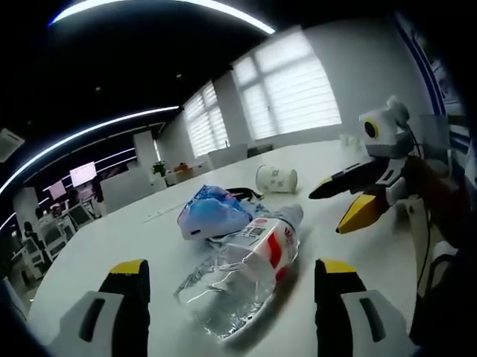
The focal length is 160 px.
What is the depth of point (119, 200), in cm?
109.3
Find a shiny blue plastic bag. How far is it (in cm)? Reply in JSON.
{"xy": [211, 214], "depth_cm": 21.3}
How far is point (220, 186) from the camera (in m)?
0.641
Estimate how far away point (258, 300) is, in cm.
9.6
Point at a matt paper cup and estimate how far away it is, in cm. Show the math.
Pixel: (276, 178)
Endpoints: (256, 179), (297, 179)
Size in the image = 297 - 256 = 41 px
Real size ≈ 9.8 cm
Distance = focal length × real size / size in the image = 160 × 9.8 / 41 = 38.2 cm
